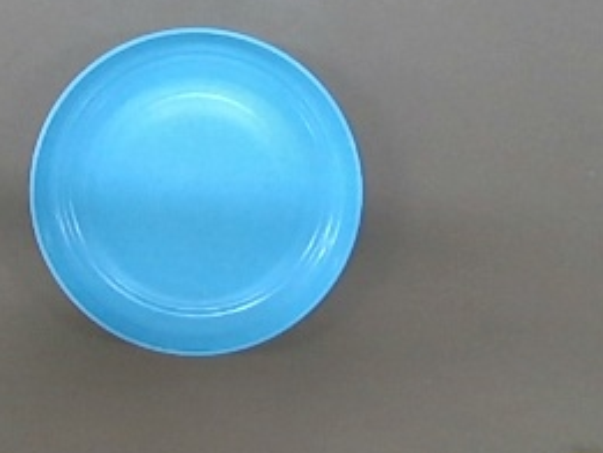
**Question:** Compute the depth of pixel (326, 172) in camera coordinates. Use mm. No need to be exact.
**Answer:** ~545 mm

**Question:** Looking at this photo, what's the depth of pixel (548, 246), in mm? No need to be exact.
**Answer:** ~584 mm

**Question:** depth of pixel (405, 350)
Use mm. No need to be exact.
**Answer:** ~588 mm

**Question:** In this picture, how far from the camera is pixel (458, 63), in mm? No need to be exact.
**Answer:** ~555 mm

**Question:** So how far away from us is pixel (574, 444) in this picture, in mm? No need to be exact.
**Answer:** ~613 mm

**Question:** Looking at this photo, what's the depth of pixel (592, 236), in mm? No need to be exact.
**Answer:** ~586 mm

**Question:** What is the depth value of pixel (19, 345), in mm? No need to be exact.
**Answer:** ~563 mm

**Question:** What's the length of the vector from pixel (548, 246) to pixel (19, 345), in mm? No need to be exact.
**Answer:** ~340 mm

